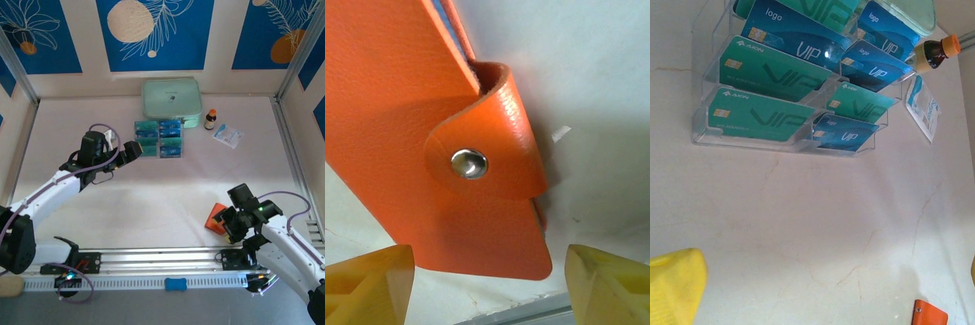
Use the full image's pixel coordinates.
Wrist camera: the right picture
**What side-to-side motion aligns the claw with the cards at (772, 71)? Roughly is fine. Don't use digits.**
left by two inches

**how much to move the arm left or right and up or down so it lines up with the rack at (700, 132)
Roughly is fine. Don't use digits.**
left by four inches; up by zero inches

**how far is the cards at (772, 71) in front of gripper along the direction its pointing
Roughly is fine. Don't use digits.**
six inches

